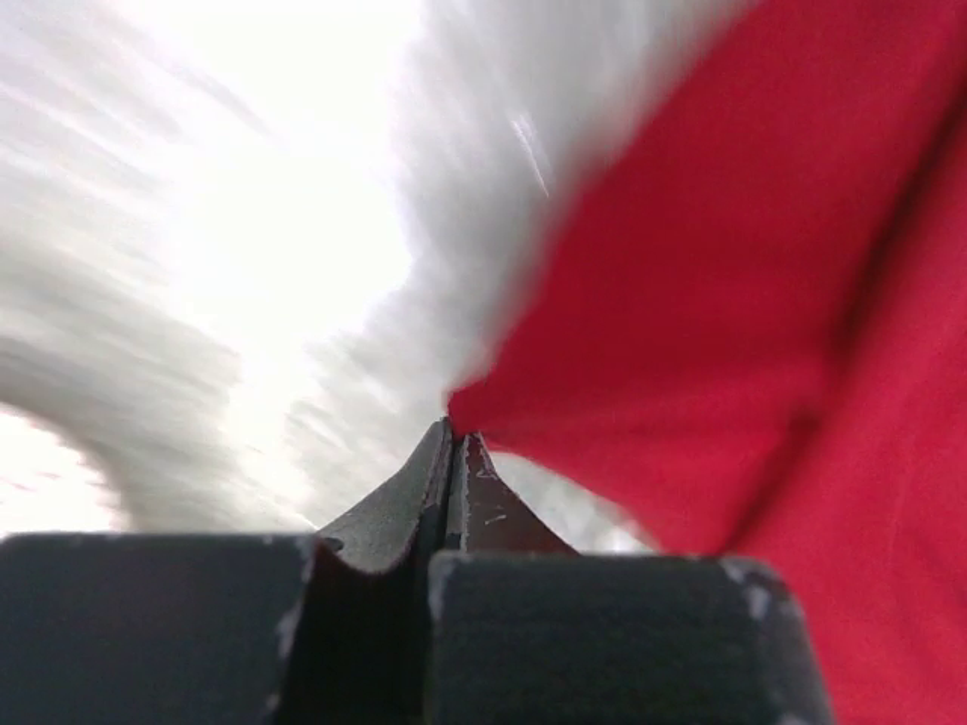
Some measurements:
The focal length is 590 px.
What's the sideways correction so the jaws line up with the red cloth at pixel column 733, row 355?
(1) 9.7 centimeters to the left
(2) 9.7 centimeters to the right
2

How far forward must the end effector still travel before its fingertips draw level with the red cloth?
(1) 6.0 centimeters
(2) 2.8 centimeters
1

